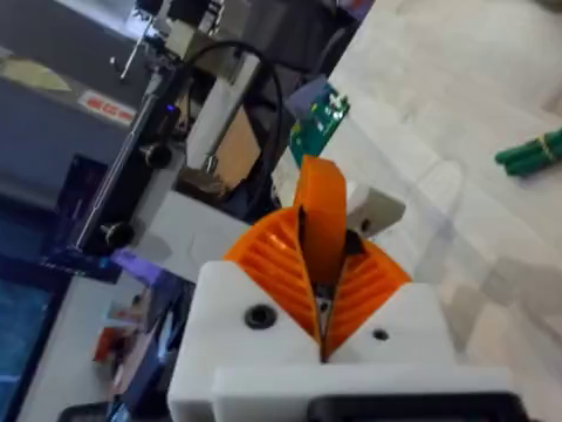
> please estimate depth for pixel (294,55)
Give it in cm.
It's roughly 159.8 cm from the lens.
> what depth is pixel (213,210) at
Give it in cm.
32.7 cm or so.
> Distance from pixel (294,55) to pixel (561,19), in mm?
Looks like 1289 mm.
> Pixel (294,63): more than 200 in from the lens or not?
No.
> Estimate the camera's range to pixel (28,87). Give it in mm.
Close to 2794 mm.
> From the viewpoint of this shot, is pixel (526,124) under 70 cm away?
Yes.
